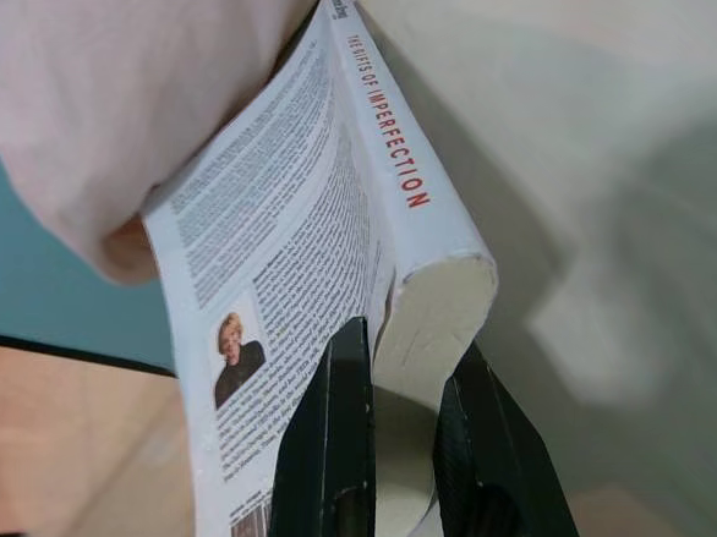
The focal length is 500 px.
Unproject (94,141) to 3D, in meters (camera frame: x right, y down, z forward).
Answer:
(-0.121, -0.059, 0.227)

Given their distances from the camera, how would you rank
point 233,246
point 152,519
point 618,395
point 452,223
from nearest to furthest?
point 452,223, point 618,395, point 233,246, point 152,519

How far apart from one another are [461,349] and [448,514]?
0.083 feet

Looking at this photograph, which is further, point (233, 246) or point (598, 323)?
point (233, 246)

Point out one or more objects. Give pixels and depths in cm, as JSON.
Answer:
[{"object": "book", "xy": [294, 236], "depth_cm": 17.0}]

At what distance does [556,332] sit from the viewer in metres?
0.109

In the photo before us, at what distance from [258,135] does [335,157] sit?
7.6cm

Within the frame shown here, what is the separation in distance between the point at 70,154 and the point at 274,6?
0.118m

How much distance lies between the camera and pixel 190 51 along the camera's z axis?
0.222m

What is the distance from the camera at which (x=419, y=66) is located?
0.182 meters

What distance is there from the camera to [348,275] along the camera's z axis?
138 mm

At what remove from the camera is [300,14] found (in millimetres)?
249

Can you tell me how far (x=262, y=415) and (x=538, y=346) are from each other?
7.8cm

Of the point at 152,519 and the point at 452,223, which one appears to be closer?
the point at 452,223

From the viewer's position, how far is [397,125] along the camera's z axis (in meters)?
0.105

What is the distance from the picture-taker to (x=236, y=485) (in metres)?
0.136

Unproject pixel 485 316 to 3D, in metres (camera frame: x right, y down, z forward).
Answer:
(0.018, 0.007, 0.072)

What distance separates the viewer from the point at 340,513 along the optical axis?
65 mm
